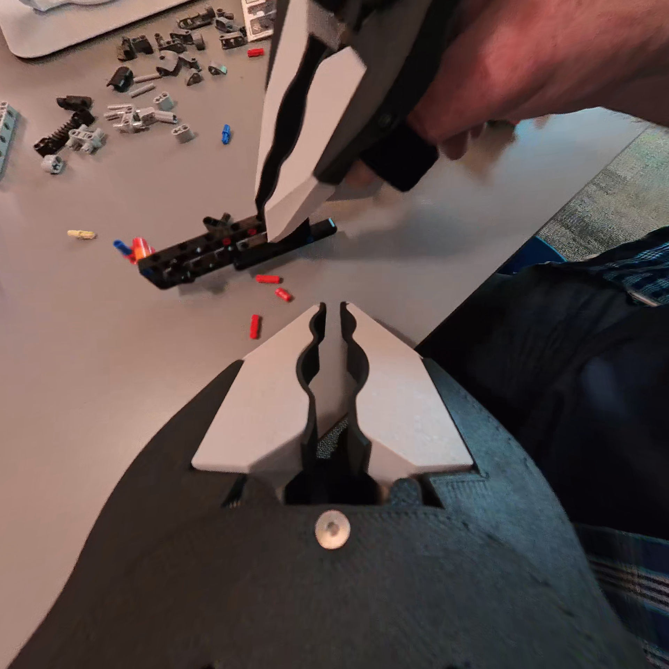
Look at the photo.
Which is the far one, the point at column 224, row 294 or the point at column 341, row 136? -> the point at column 224, row 294
Give the 3D distance separating the assembly at column 202, row 255 and the point at column 224, row 294. (Unit: inches) -> 1.1 inches
Roughly how much farther back than the point at column 478, row 276 is the point at column 100, row 118? (Unit: inches) -> 2.5 inches
What distance is the assembly at column 202, row 255 from the camera at? (Unit: inches) -> 6.6 inches
From where the camera stands, is the point at column 72, row 370 or the point at column 365, row 320 closer? -> the point at column 365, row 320
So how far is the point at column 478, row 276 from the point at column 120, row 61? (Unit: inches) -> 15.4 inches
